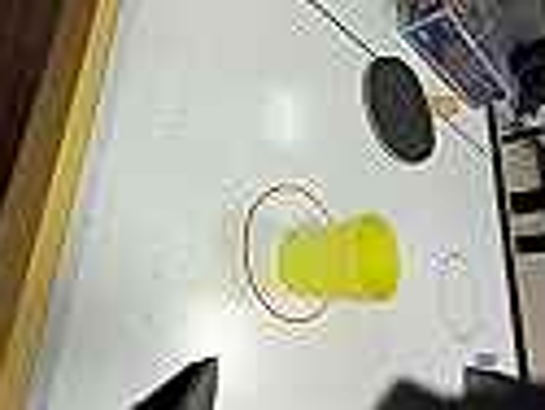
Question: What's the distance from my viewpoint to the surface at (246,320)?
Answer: 316 mm

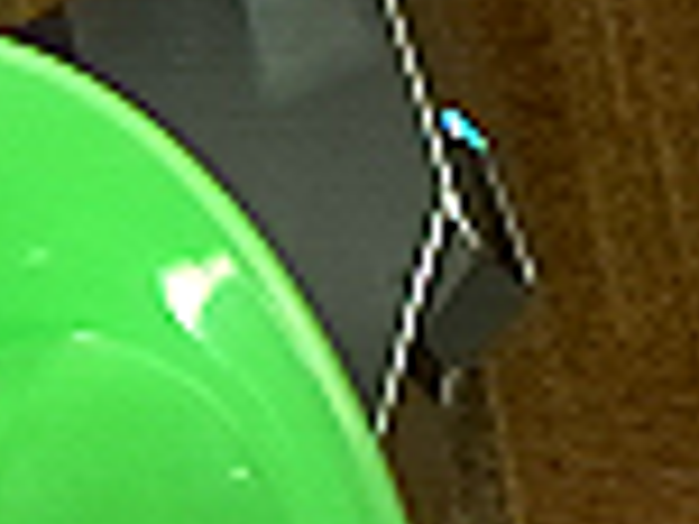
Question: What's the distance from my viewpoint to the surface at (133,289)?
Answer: 162 mm

